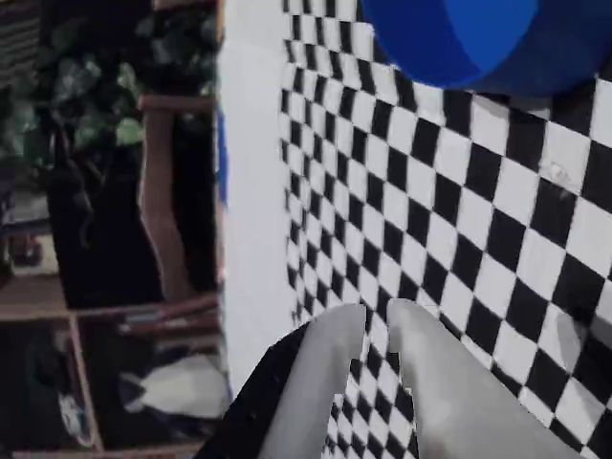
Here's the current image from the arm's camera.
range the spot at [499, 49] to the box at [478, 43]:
1.2 centimeters
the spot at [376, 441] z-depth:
31.5 centimeters
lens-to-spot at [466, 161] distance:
21.0 centimeters
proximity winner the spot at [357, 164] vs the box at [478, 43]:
the box at [478, 43]
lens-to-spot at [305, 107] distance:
35.9 centimeters
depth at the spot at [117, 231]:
103.8 centimeters
